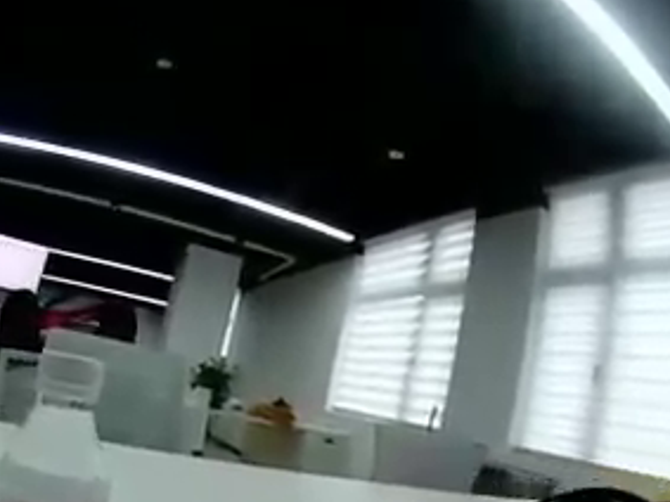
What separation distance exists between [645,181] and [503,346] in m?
1.47

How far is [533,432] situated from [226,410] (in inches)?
86.87

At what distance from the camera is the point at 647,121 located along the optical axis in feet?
8.31

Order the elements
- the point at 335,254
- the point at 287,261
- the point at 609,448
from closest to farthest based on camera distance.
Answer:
the point at 609,448 < the point at 335,254 < the point at 287,261

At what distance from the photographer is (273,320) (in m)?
6.15

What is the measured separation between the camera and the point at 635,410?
7.167 ft

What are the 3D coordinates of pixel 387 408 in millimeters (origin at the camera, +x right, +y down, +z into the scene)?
(444, 1310, 4063)

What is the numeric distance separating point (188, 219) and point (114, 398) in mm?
4327

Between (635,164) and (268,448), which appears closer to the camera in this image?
(635,164)

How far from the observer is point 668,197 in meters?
2.46

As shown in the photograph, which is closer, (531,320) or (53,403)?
(53,403)

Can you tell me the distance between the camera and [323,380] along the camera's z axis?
16.224ft

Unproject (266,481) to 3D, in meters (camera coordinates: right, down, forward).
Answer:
(-0.141, 0.463, 0.934)

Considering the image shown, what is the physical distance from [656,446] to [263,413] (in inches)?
111.09

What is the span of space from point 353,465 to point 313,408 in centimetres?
163.6

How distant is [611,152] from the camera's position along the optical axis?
290.4 cm

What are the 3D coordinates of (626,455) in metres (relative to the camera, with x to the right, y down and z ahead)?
(1.527, 0.938, 2.123)

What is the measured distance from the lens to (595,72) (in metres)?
2.33

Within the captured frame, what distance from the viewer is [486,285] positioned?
11.669 feet

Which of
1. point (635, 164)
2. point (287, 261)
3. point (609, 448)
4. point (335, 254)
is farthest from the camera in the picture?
point (287, 261)

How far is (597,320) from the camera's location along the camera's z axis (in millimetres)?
2625

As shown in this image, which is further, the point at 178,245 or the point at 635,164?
the point at 178,245

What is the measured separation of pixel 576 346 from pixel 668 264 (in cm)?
76.2
